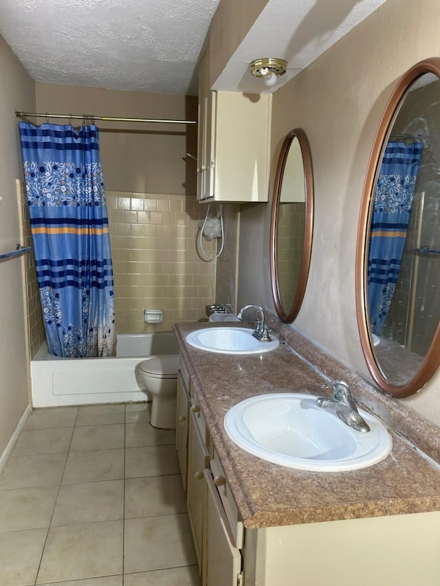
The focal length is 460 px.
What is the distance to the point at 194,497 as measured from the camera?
1.84 meters

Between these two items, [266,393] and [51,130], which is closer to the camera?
[266,393]

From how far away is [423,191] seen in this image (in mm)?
1205

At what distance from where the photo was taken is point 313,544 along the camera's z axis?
40.3 inches

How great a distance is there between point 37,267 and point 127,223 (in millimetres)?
947

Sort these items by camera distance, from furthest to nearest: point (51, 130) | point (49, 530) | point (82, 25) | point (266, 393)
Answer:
point (51, 130) → point (82, 25) → point (49, 530) → point (266, 393)

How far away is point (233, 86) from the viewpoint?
88.3 inches

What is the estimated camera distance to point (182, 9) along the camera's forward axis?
88.2 inches

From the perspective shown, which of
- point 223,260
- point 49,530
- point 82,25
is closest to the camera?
point 49,530

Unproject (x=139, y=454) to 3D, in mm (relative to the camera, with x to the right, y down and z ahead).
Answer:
(-472, 944, 2664)

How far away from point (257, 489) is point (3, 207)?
232 cm

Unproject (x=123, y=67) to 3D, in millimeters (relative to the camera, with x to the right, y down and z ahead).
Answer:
(-662, -1546, 3127)

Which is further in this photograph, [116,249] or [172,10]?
[116,249]

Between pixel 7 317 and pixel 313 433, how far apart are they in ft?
6.68

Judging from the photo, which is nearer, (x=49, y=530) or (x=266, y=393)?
(x=266, y=393)

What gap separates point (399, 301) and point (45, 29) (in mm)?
2407

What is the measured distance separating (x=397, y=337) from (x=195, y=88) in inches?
118

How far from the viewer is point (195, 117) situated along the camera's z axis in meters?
3.87

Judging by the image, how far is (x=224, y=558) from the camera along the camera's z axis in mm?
1227

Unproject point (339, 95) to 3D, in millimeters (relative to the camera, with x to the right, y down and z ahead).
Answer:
(434, -718, 1660)

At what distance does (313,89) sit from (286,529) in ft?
5.39

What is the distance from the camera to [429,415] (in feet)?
3.95

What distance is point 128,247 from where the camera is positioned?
3920 millimetres
